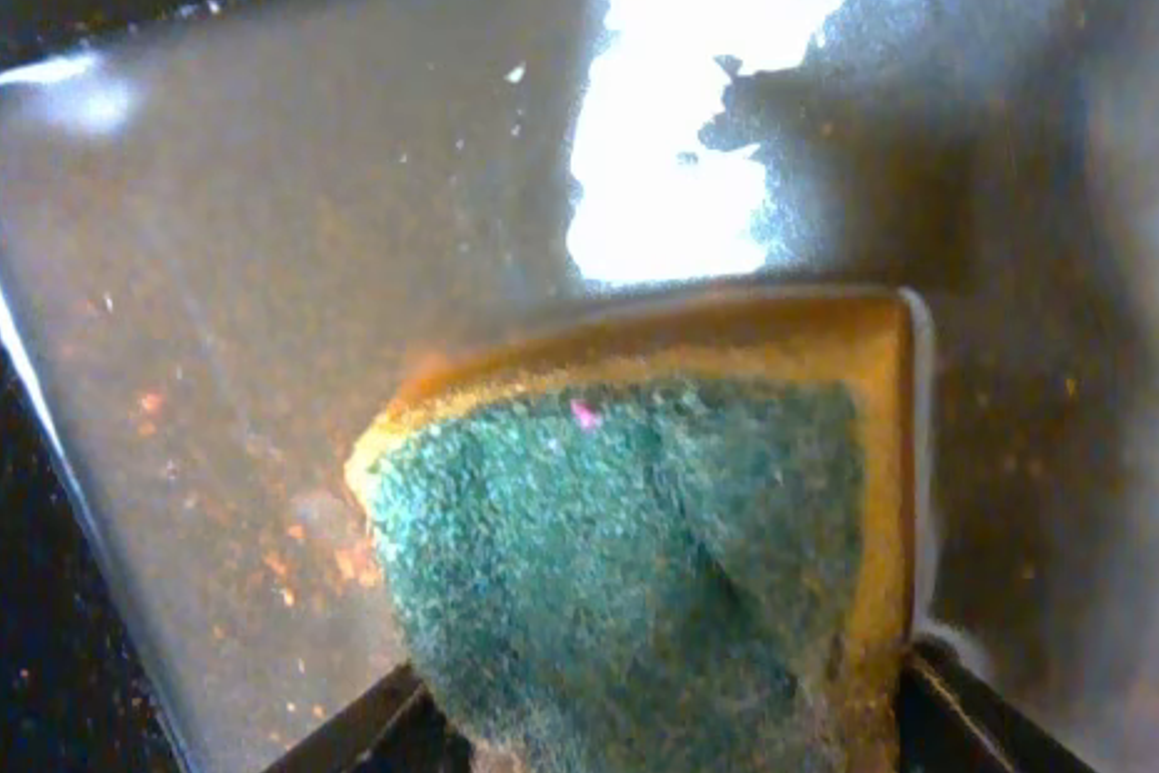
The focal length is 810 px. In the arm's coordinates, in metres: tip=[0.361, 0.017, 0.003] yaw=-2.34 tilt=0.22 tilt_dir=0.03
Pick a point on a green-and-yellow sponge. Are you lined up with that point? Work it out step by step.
Green-and-yellow sponge: at (634, 539)
Where the gripper would land: (676, 682)
Error right in the image ≈ -0.001 m
Error up in the image ≈ 0.025 m
Image right, in the arm's axes = (cos(yaw), sin(yaw)) = (cos(-2.34), sin(-2.34)) = (-0.696, -0.718)
Image up, in the arm's axes = (-sin(yaw), cos(yaw)) = (0.718, -0.696)
Move = error right × image right + error up × image up = -0.001 × (-0.696, -0.718) + 0.025 × (0.718, -0.696) = (0.019, -0.017) m
New position = tip + move = (0.361, 0.017) + (0.019, -0.017) = (0.380, 0.000) m
Distance to move = √(0.019² + (-0.017)²) = 0.025 m
Lined up (within 0.02 m)? 0.025 ≥ 0.02, so no
